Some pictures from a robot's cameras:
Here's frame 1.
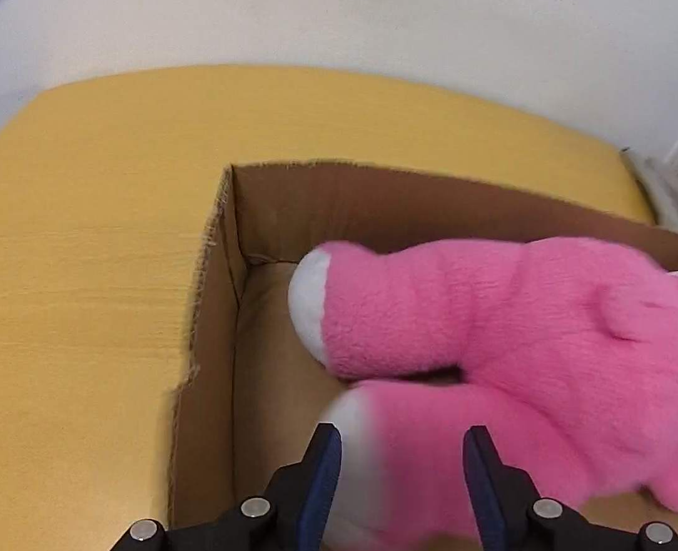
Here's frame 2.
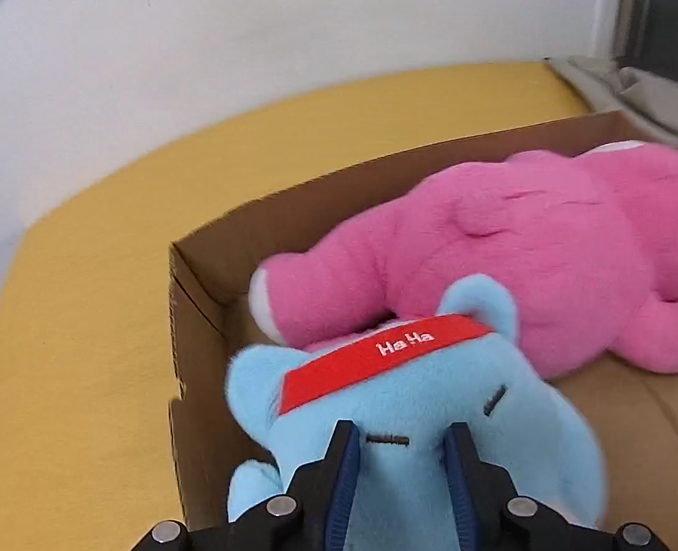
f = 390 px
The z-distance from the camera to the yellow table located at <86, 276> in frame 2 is 14.1 in.
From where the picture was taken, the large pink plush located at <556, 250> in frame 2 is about 6.2 in away.
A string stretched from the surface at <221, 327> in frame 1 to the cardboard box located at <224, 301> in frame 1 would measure 0.6 in.
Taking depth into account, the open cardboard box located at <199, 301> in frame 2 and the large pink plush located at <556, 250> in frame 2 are 7.9 in apart.
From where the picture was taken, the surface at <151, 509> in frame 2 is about 7.3 in away.
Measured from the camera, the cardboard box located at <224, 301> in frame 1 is 7.4 in away.
